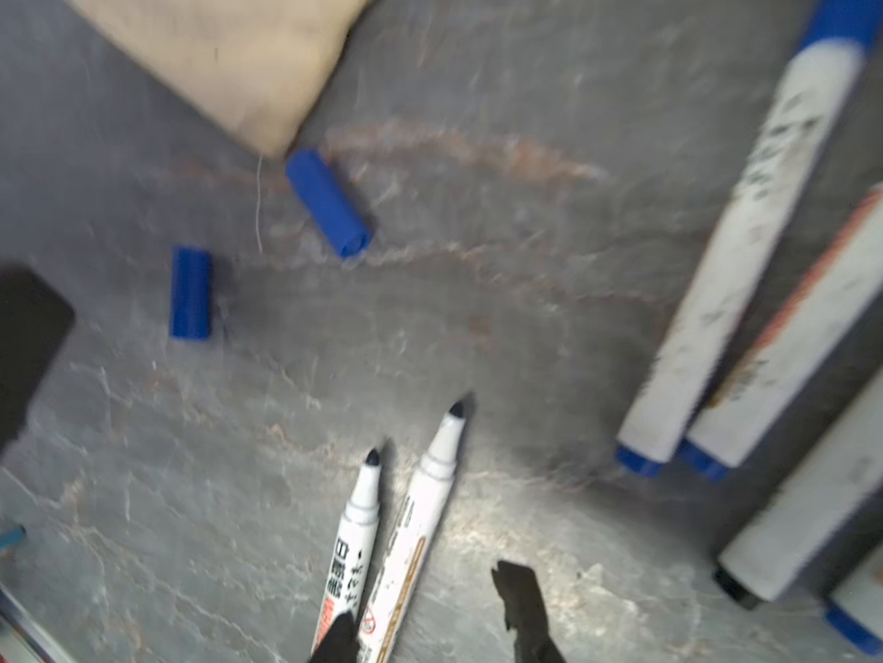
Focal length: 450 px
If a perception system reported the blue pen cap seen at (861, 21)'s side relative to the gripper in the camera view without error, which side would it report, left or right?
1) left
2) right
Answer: 2
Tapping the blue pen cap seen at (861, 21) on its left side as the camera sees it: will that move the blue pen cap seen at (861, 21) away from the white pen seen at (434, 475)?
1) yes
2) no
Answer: 1
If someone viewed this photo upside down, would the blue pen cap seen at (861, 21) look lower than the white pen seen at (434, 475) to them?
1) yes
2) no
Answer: 1
